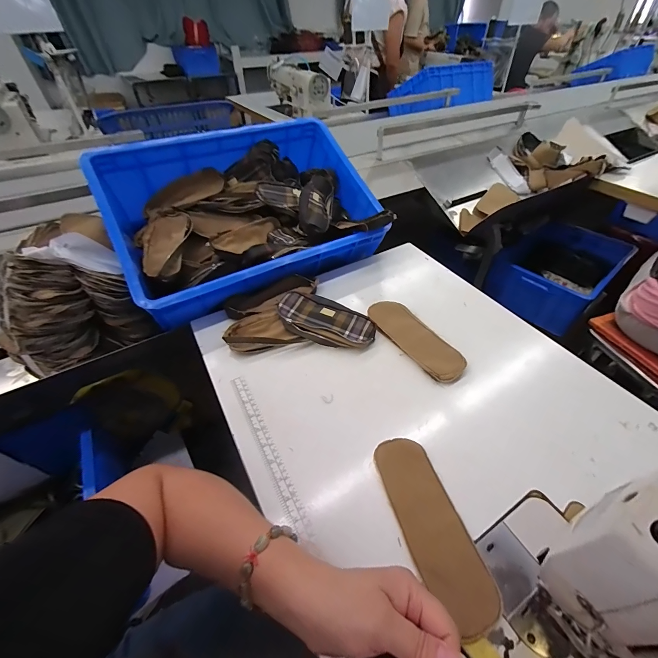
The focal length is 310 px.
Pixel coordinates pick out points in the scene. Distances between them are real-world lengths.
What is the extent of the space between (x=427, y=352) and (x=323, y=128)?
1.922 ft

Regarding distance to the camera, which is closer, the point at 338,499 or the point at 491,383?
the point at 338,499

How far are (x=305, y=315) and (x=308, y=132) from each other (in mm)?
505

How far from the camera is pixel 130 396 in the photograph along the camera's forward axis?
780mm

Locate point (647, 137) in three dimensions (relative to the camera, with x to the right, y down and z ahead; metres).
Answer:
(1.515, -0.912, 1.423)

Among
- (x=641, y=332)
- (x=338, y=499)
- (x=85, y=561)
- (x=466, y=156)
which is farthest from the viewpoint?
(x=466, y=156)

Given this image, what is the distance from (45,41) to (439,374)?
65.95 inches

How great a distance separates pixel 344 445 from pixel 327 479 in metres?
0.049

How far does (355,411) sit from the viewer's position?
0.455 metres

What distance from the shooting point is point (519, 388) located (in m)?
0.462

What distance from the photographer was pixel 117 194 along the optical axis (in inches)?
26.07

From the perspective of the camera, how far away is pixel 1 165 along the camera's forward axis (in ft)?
3.508

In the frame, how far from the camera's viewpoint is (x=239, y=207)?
683mm

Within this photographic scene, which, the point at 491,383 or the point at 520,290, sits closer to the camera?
the point at 491,383

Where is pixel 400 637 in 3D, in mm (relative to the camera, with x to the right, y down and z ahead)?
(49, 210, 213)

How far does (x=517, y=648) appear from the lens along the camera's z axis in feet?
0.922

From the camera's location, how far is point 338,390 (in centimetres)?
47.8

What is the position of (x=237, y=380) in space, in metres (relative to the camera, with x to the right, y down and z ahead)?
(-0.142, 0.081, 0.494)

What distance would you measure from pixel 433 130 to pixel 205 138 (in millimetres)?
909

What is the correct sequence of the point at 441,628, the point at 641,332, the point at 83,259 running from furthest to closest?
the point at 641,332 > the point at 83,259 > the point at 441,628

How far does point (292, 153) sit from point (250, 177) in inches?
5.33

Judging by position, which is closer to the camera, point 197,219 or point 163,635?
point 163,635

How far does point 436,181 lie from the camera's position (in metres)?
1.110
